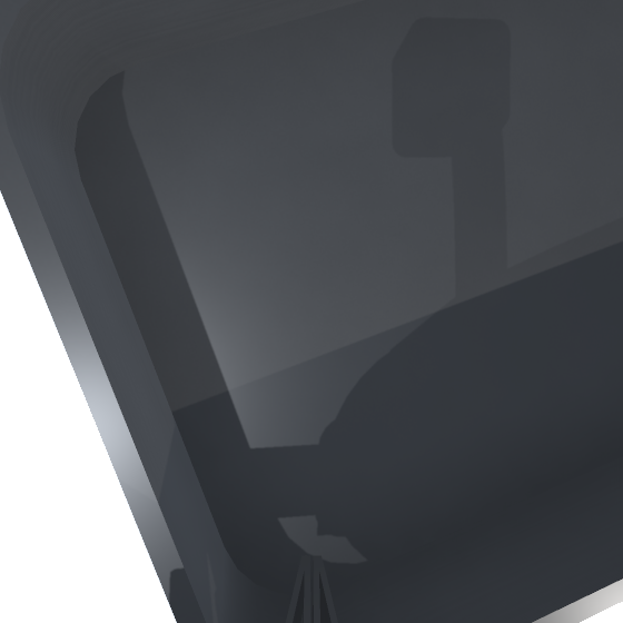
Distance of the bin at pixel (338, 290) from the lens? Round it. It's roughly 17 centimeters from the lens.
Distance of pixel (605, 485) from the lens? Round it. It's roughly 17 centimeters from the lens.
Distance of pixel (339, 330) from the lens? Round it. It's roughly 17 centimeters from the lens.
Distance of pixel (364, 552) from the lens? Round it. It's roughly 17 centimeters from the lens.
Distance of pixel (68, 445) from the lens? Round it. It's roughly 16 centimeters from the lens.
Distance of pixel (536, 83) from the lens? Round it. It's roughly 17 centimeters from the lens.
